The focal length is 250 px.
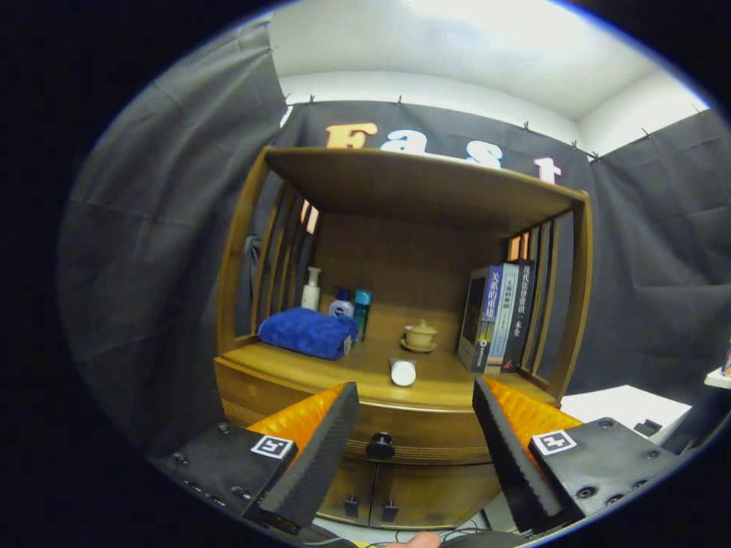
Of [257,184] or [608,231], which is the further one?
[608,231]

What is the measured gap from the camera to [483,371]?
438 mm

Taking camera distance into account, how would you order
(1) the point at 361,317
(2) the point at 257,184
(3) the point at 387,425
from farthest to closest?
1. (1) the point at 361,317
2. (2) the point at 257,184
3. (3) the point at 387,425

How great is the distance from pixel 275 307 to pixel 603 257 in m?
1.643

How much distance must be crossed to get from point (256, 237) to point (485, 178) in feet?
3.599

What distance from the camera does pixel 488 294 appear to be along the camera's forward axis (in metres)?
0.451

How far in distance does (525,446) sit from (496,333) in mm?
437

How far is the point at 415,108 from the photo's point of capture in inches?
47.81

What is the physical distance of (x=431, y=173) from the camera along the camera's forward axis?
0.381 metres

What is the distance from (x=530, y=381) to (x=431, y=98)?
2079mm

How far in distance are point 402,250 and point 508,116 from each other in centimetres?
173.4

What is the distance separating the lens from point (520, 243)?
22.36 inches

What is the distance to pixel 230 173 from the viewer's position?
940 millimetres

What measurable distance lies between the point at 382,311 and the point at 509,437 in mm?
663

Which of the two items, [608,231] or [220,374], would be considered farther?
[608,231]

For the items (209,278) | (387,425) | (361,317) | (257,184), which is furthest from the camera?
(209,278)

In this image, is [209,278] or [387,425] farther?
[209,278]

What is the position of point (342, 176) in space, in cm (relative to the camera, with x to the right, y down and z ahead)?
(-5.4, -21.9, 46.1)

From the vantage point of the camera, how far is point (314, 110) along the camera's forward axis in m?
1.267

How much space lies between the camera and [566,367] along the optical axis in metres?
0.261

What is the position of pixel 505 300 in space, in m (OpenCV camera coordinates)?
(0.277, 0.059, 0.438)

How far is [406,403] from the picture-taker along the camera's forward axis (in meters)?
0.306

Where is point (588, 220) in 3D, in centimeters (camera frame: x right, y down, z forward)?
(35.6, -11.0, 27.8)
